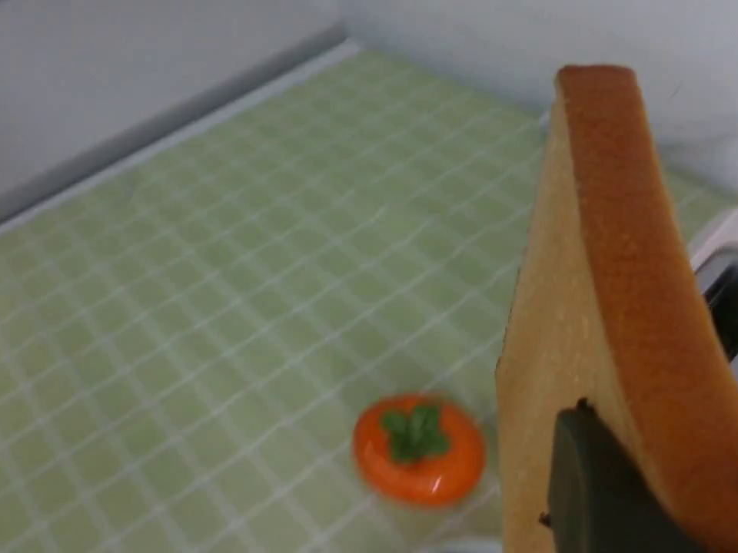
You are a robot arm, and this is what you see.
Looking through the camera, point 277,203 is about 73.6cm away.
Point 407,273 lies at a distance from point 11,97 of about 70.5cm.
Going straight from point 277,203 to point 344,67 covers 26.2cm.
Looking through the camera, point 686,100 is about 67.5cm away.
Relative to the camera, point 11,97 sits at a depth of 99.8cm.
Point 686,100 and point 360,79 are 38.0cm apart.
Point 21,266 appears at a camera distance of 74.0cm.
